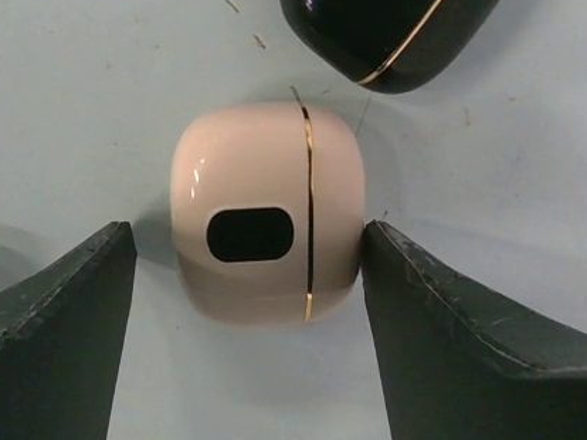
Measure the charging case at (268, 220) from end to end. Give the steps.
True size ≈ 5.0 cm
Opposite edges: (263, 104), (273, 322)
Size in pixels = √((273 − 263)² + (322 − 104)²) = 218 px
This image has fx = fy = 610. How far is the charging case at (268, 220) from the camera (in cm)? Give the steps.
Depth = focal length × true size / size in pixels = 610 × 5.0 / 218 = 14.0 cm
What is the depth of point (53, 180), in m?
0.146
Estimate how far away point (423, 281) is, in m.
0.102
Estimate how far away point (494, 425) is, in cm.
6.9
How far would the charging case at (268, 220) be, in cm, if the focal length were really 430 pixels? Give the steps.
Depth = focal length × true size / size in pixels = 430 × 5.0 / 218 = 9.9 cm
